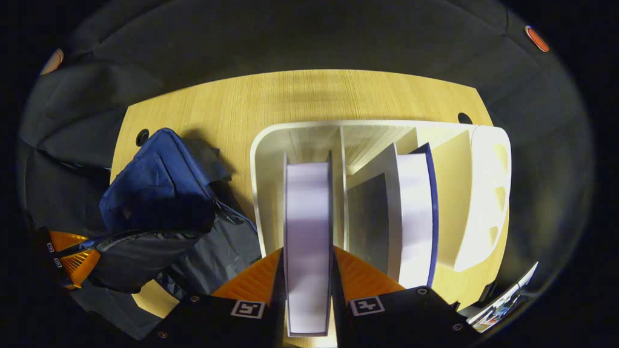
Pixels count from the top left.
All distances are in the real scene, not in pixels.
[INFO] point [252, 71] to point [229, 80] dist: 7.7 centimeters
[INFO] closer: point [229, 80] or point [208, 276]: point [208, 276]
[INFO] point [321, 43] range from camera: 27.5 centimeters
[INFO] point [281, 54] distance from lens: 29.5 centimeters
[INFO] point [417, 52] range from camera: 28.2 centimeters
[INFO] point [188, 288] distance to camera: 27.7 centimeters
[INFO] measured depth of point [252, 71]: 33.9 centimeters
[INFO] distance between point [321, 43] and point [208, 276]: 54.1 centimeters
